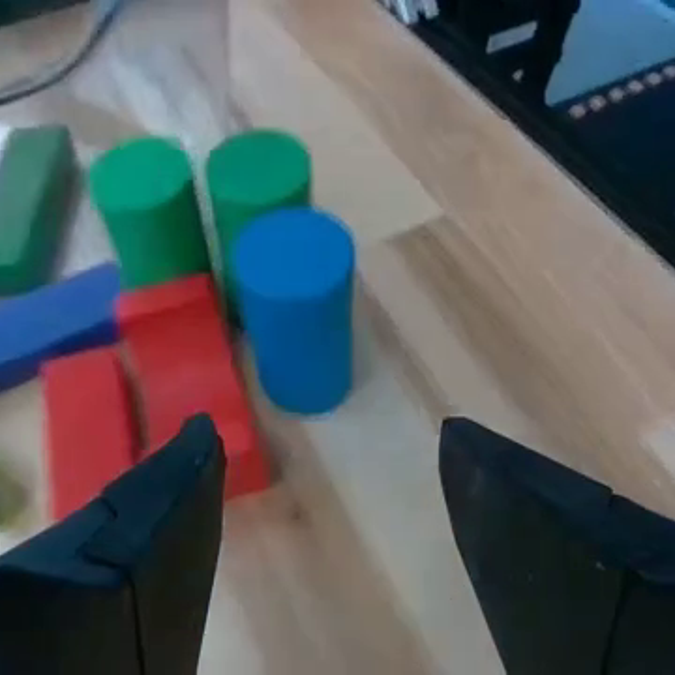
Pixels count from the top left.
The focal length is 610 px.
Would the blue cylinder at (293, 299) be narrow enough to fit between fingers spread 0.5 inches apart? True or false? False.
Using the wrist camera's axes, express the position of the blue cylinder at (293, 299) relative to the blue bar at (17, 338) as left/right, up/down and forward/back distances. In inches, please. right by 3.4, then up by 0.3, then back by 2.1
